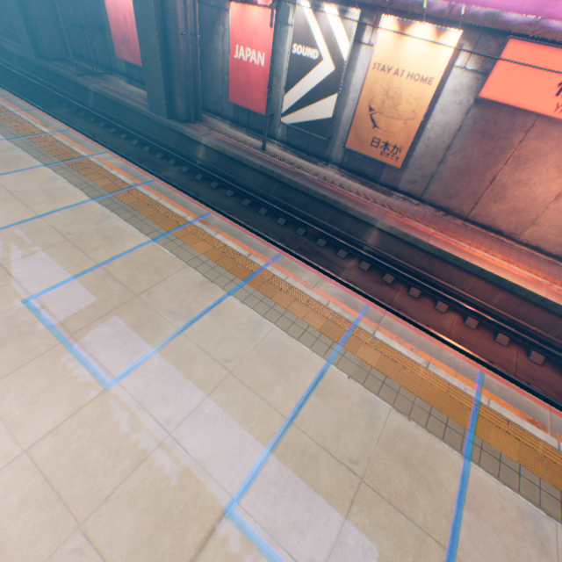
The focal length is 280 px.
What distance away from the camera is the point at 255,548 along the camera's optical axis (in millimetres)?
3988

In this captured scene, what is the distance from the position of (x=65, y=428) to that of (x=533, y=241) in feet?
50.3

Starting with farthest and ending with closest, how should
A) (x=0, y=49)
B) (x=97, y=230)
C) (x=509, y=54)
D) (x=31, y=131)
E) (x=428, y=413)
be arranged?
(x=0, y=49) → (x=31, y=131) → (x=509, y=54) → (x=97, y=230) → (x=428, y=413)

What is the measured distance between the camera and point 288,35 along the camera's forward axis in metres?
12.3

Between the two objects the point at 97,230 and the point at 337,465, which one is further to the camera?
the point at 97,230

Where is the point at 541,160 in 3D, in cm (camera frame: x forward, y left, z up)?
(967, -896, 416)

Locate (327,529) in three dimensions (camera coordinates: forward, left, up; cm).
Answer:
(426, -70, -376)

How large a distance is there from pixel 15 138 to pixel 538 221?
20782mm

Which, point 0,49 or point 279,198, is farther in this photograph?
point 0,49

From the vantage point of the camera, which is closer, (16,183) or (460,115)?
(16,183)

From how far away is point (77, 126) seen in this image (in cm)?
1609

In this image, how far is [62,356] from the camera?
5473mm

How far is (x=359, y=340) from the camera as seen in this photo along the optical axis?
688cm

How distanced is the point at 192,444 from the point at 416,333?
19.1 feet

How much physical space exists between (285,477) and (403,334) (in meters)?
4.45

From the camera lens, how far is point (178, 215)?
936 cm

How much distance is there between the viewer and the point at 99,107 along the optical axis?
18.0 metres

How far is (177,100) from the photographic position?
1481cm

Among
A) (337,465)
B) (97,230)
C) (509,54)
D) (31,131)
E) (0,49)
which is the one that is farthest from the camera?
(0,49)

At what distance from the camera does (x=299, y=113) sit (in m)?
13.1

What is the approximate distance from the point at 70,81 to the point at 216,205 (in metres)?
16.6

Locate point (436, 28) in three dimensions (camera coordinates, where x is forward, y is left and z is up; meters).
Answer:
(9.05, -5.02, 8.13)

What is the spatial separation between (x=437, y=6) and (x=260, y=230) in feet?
30.7
